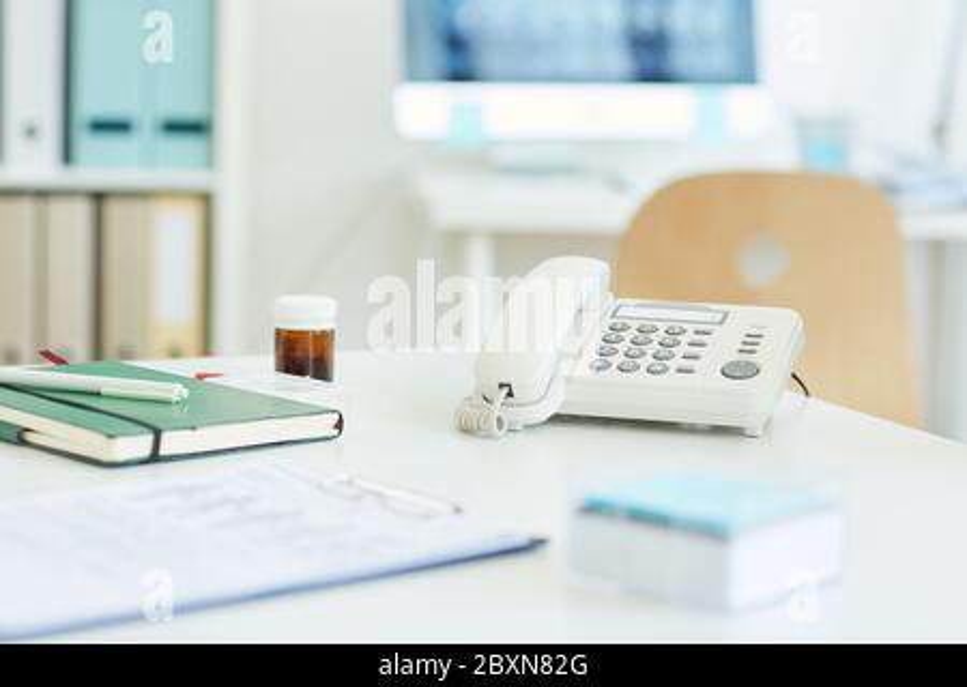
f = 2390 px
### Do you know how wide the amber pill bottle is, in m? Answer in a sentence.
The amber pill bottle has a width of 0.05 m.

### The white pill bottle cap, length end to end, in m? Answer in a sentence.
Judging from the image, the white pill bottle cap is about 0.05 m long.

